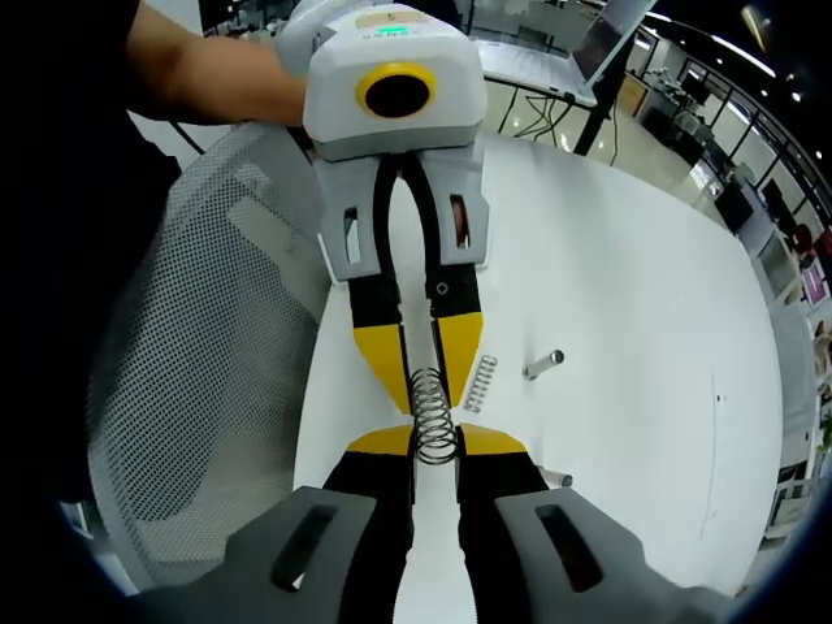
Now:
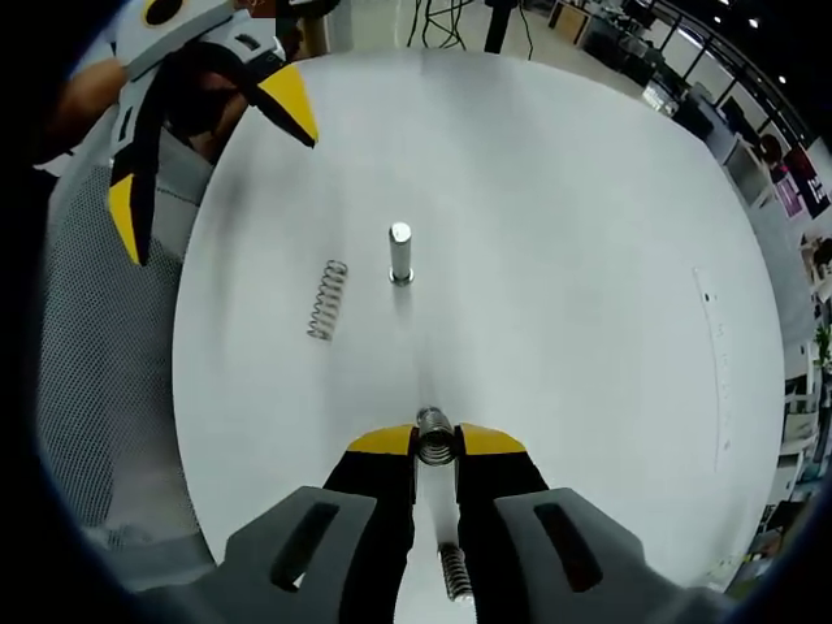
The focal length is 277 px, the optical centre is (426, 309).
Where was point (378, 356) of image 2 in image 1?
[509, 428]
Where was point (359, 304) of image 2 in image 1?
[500, 390]
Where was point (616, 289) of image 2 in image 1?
[655, 393]
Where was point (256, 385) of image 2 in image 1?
hidden
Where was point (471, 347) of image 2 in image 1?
[565, 428]
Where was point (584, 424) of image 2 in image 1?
[619, 484]
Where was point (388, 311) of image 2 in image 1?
[518, 397]
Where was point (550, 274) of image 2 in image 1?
[617, 382]
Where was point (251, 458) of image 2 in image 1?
hidden
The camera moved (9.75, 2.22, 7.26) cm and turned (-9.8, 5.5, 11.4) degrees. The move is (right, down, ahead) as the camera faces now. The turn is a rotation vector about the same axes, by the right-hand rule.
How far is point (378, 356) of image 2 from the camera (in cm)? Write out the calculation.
Match in image 1: (509, 428)
Lens distortion: too large to triangulate
Depth by eye: about 17.1 cm
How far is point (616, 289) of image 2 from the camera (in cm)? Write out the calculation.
Match in image 1: (655, 393)
Lens distortion: too large to triangulate
Depth by eye: about 20.1 cm
